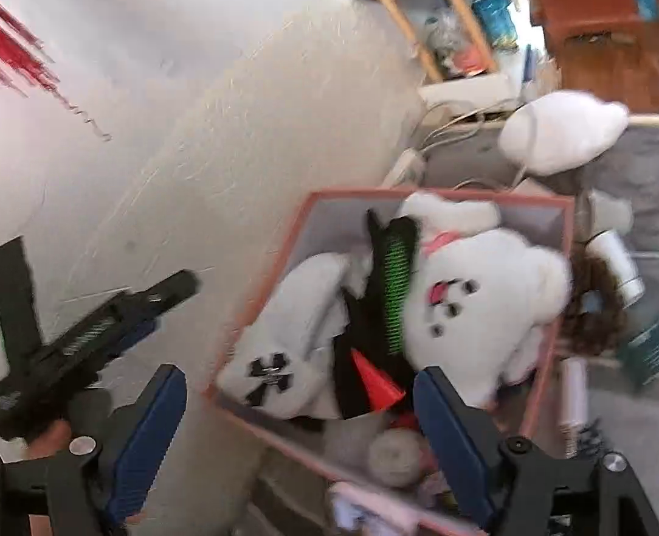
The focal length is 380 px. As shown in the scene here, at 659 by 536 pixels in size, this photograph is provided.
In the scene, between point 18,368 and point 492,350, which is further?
point 492,350

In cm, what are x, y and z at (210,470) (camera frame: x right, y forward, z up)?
(-15.1, 42.0, -26.5)

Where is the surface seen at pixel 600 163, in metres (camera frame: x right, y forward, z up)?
(0.368, 0.395, 0.138)

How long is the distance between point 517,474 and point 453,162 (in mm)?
570

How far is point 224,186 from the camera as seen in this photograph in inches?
16.53

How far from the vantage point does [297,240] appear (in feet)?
1.598

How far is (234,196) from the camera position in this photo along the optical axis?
16.98 inches

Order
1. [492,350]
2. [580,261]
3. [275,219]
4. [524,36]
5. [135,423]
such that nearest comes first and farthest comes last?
[135,423]
[492,350]
[580,261]
[275,219]
[524,36]

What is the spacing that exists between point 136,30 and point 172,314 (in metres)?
0.325

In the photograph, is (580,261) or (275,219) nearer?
(580,261)

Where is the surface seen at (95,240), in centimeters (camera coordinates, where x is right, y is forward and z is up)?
(-22.9, 31.7, 2.7)

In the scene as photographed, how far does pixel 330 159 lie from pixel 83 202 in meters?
0.349

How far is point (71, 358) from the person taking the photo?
16.7 cm

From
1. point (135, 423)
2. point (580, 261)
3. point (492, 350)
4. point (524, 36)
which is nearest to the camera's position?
point (135, 423)

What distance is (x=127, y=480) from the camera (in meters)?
0.069

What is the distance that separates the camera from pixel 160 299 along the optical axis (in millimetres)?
211

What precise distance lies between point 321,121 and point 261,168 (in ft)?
0.436

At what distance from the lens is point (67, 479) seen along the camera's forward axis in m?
0.057

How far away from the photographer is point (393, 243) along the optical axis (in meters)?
0.334

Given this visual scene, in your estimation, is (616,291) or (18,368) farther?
(616,291)

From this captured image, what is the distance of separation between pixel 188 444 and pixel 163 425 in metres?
0.374

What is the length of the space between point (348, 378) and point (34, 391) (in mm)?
284

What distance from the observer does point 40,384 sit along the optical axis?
0.152 metres
